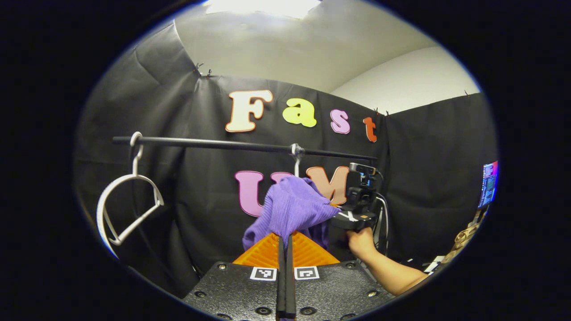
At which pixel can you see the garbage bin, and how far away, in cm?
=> No garbage bin visible.
Point to a rail, then give the depth in cm.
=> <214, 143>, 25 cm
Pixel <215, 63> — depth, in cm? Round it. Leave out the unit.
=> 144
